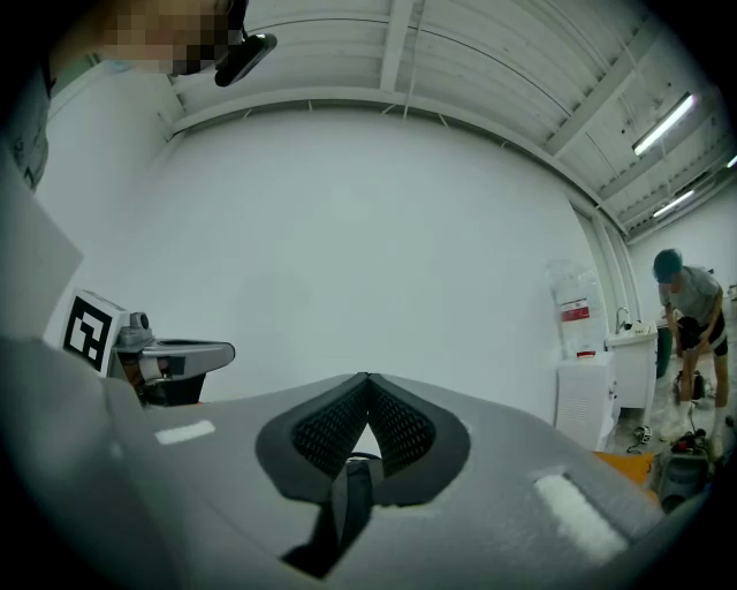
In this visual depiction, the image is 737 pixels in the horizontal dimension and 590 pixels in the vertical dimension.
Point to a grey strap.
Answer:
[341,507]

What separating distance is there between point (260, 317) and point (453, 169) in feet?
4.13

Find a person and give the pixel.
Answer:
(690, 310)

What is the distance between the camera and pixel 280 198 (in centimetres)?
69.6

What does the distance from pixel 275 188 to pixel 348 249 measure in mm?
504

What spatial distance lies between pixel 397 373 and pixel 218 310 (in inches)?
27.57

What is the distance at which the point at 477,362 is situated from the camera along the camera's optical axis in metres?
0.58

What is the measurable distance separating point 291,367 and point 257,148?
49.76 inches

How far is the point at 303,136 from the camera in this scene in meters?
0.84

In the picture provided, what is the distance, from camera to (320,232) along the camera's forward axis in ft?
2.18

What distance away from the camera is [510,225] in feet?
2.62

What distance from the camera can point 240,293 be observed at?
0.57m

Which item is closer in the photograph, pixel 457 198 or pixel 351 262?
pixel 351 262

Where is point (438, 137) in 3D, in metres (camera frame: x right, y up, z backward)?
(0.508, 1.126, -0.970)

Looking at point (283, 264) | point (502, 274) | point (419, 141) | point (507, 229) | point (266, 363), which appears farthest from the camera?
point (419, 141)

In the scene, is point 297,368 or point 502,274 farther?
point 502,274

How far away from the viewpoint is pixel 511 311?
2.150ft

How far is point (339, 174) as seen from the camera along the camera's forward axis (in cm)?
76.3

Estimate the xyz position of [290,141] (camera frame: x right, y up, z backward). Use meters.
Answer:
(-0.478, 0.936, -0.824)
